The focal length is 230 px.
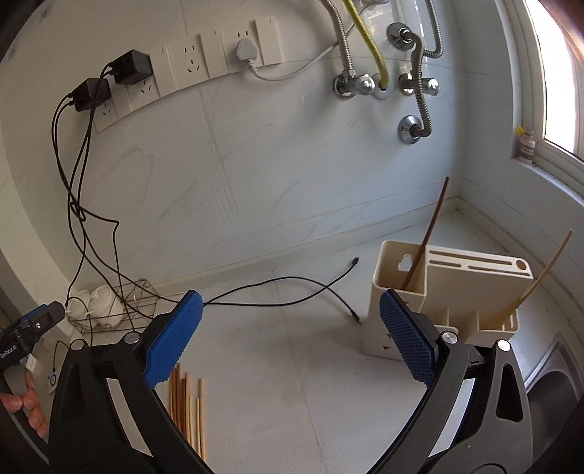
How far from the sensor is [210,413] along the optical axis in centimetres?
24.2

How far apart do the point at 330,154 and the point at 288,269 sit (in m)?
0.257

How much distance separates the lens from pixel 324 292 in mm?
412

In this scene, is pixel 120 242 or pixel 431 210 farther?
pixel 431 210

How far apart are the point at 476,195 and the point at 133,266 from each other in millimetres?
884

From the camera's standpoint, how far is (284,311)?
395mm

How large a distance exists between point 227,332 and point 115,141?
40.5cm

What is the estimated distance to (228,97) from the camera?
0.981 ft

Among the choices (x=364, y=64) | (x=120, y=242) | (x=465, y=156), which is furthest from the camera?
(x=465, y=156)

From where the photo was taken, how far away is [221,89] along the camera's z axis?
28.8 cm

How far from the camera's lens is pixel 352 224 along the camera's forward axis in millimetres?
486

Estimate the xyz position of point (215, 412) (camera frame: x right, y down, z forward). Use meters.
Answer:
(-0.114, 0.278, 0.243)

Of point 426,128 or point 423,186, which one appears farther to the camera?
point 423,186

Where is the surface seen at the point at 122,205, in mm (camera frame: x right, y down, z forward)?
(-327, -50, 347)

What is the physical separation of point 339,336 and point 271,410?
0.162 meters

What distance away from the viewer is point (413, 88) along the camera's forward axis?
0.270 metres

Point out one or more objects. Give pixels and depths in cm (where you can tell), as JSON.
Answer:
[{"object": "steel sink", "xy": [555, 387]}, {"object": "cream utensil holder", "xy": [449, 292], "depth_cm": 20.6}]

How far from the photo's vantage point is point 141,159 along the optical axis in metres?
0.315
